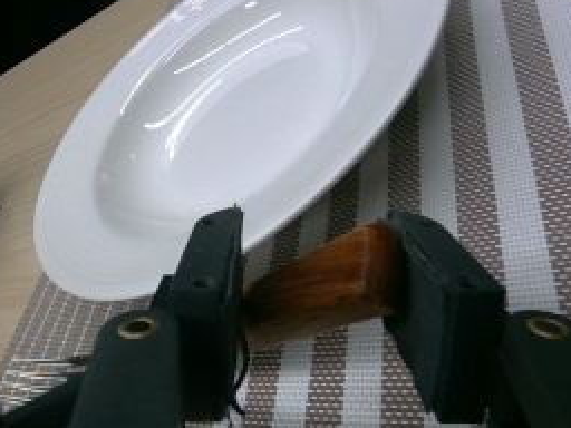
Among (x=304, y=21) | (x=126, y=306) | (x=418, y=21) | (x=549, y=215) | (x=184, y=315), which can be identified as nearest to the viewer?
(x=184, y=315)

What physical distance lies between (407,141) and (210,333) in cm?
12.7

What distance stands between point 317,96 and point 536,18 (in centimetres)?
8.7

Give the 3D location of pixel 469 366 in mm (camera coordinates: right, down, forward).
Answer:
(27, 23, 73)

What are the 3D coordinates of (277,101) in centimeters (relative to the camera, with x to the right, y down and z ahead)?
(-0.4, -5.4, 23.1)

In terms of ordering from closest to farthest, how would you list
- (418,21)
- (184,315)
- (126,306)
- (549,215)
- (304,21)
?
(184,315) < (549,215) < (418,21) < (126,306) < (304,21)

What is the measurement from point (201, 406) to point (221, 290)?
19 millimetres

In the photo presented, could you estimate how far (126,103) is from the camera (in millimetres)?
271

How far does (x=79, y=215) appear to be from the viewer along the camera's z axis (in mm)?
221

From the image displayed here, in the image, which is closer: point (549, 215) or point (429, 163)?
point (549, 215)

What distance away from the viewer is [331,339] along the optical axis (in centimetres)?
14.8

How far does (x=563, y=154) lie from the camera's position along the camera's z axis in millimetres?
142

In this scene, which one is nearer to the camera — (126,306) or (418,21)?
(418,21)

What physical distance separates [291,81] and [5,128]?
0.401 metres

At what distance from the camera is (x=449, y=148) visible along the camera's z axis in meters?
0.166

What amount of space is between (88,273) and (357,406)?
0.112m

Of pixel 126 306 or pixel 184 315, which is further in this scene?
pixel 126 306

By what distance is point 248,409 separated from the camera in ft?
0.493

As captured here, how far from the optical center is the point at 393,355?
0.444ft

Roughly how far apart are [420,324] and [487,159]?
93mm

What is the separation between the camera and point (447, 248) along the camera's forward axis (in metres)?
0.082

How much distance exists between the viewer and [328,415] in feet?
0.443

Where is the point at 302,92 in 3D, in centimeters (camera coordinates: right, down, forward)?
(0.7, -5.6, 22.3)
